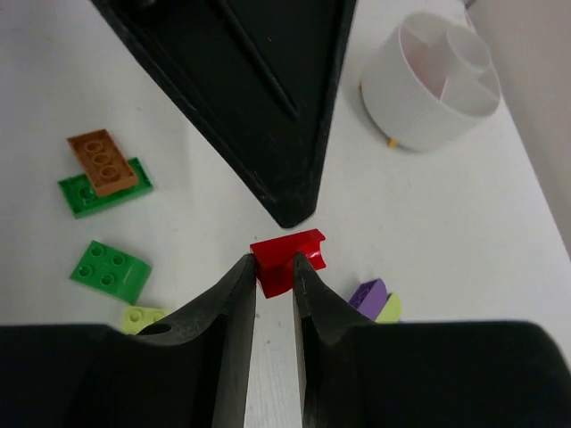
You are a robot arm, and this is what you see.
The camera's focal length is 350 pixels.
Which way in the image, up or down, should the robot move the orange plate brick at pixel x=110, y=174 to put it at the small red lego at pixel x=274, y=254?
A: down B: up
A
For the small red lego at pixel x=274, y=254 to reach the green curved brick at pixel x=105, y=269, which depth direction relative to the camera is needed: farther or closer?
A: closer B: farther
B
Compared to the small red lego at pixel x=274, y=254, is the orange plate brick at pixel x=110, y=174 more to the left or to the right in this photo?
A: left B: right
A
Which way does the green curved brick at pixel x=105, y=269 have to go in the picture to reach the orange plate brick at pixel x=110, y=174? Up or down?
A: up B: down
A
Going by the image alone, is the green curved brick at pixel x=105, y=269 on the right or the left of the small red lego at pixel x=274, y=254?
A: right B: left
B
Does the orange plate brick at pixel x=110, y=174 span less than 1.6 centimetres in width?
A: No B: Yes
A
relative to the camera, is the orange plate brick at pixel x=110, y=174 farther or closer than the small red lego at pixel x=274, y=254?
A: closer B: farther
B
